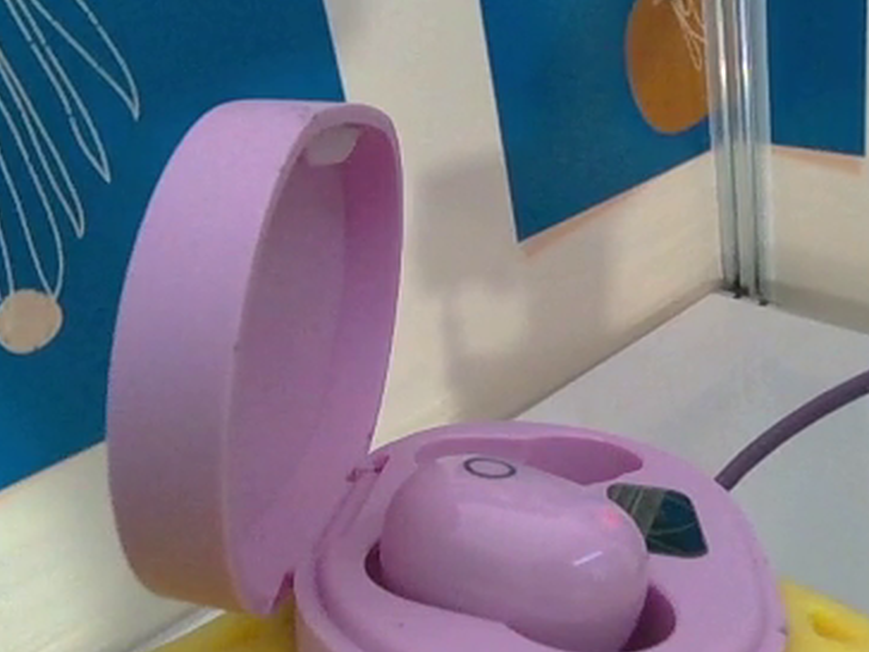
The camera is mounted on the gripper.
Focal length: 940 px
Lengthwise, the pink earbud comes in at around 0.9 inches.
The estimated depth of the pink earbud from the camera is 3.0 inches.
